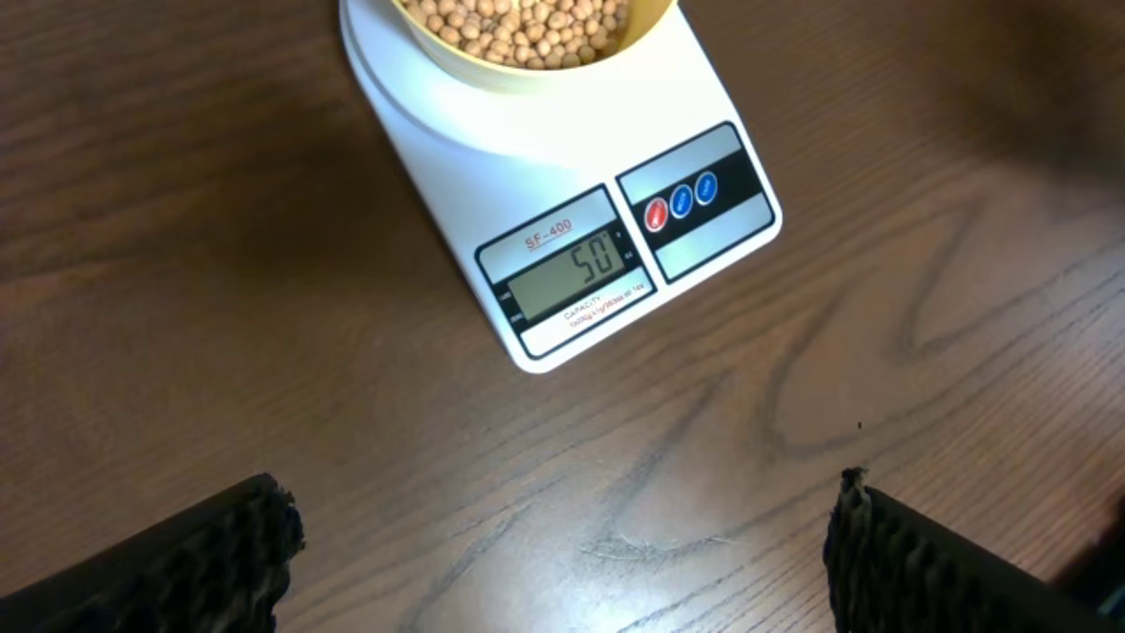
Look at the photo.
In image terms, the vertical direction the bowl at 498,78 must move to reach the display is down.
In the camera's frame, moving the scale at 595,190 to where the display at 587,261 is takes 0.3 cm left, 3.1 cm down and 0.0 cm back.
